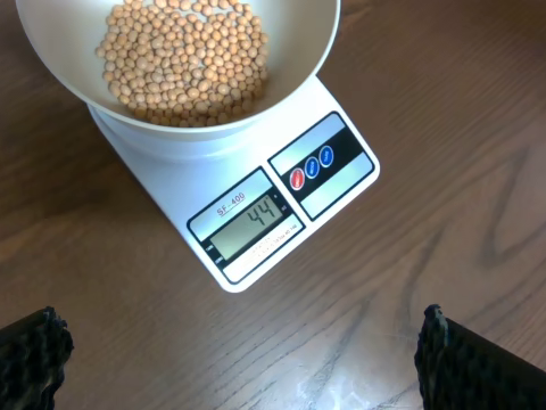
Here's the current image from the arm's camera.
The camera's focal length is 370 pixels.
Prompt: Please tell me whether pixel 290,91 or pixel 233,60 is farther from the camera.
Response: pixel 233,60

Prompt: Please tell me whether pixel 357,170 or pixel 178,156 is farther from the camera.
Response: pixel 357,170

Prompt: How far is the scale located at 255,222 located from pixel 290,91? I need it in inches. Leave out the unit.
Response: 3.9

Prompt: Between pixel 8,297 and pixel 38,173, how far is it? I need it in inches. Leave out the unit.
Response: 3.4

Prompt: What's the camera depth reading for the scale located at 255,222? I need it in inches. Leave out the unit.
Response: 10.2

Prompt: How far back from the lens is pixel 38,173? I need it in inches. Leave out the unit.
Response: 9.9

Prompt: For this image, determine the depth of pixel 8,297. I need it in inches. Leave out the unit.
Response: 9.2

